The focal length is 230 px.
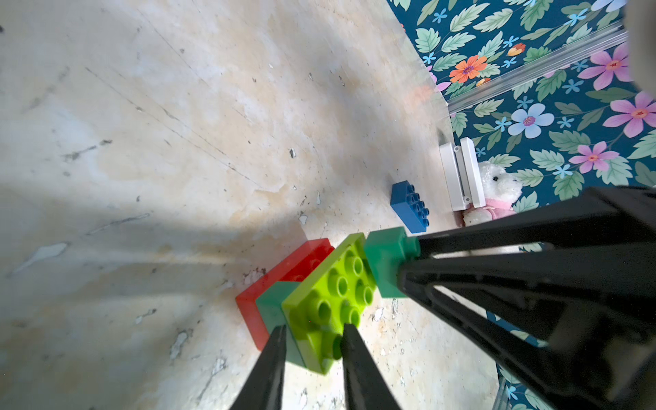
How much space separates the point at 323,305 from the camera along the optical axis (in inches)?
3.50

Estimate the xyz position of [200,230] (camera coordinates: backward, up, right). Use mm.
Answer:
(-111, -11, -56)

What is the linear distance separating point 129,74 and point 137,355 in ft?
0.360

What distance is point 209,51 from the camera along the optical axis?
13.2 centimetres

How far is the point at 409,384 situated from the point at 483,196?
0.447 meters

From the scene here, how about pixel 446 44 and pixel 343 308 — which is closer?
pixel 343 308

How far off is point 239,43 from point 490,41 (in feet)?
2.206

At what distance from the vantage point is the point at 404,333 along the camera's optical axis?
23.6cm

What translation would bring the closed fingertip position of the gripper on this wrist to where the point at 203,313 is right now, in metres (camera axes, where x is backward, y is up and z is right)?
(-0.010, 0.004, -0.052)

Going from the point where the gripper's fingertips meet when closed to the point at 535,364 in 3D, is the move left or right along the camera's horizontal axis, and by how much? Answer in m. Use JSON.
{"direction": "right", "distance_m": 0.086}

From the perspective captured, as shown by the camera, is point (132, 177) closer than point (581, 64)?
Yes

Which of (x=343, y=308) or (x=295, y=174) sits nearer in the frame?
(x=343, y=308)

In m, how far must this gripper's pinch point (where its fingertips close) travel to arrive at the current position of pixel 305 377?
0.064

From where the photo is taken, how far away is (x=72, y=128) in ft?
0.278

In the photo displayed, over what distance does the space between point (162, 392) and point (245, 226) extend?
0.073 m

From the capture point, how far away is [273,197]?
0.477 ft

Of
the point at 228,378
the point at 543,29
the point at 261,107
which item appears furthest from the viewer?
the point at 543,29

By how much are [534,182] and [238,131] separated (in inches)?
31.73

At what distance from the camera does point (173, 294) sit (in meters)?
0.098

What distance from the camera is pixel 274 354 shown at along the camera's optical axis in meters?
0.074

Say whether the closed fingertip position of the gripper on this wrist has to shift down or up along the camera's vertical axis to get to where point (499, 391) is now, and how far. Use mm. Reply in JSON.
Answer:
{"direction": "down", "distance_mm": 330}

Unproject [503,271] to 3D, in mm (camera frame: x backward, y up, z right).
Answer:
(-81, -22, 66)

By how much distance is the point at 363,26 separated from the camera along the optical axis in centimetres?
30.8

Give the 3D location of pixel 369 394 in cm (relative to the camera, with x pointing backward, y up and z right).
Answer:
(-6.0, -4.7, 1.4)

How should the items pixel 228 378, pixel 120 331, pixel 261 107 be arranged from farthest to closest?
pixel 261 107
pixel 228 378
pixel 120 331

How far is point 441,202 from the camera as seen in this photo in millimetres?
429

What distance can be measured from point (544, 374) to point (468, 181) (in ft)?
1.615
